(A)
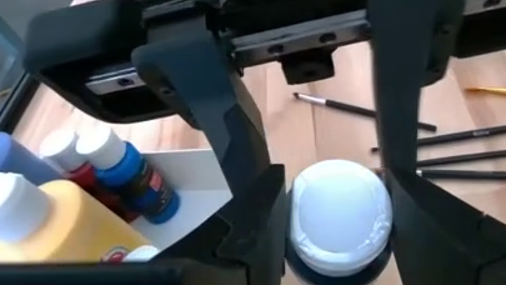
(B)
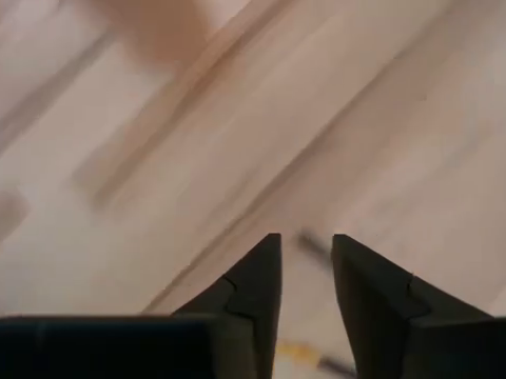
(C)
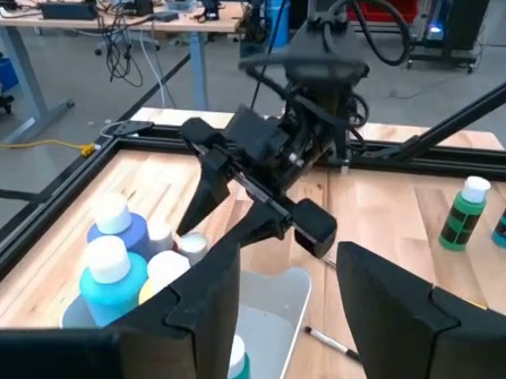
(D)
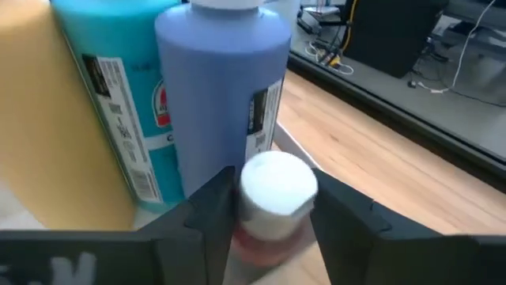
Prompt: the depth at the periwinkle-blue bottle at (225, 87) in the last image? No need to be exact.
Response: 84 millimeters

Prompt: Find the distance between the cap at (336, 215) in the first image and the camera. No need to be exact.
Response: 97 millimeters

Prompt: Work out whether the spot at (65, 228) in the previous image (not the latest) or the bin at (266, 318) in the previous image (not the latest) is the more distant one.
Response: the spot at (65, 228) in the previous image (not the latest)

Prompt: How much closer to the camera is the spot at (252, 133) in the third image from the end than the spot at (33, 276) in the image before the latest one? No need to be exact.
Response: 235 millimeters

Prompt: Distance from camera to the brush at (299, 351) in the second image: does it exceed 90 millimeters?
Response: yep

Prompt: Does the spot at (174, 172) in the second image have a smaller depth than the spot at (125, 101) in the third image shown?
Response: yep

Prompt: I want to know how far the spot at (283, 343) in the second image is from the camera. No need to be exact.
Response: 193 millimeters

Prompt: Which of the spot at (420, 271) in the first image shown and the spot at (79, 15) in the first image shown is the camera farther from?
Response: the spot at (79, 15) in the first image shown

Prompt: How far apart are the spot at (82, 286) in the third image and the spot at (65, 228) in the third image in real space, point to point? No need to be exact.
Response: 294 millimeters

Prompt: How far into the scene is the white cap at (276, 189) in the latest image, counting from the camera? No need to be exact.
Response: 88 millimeters

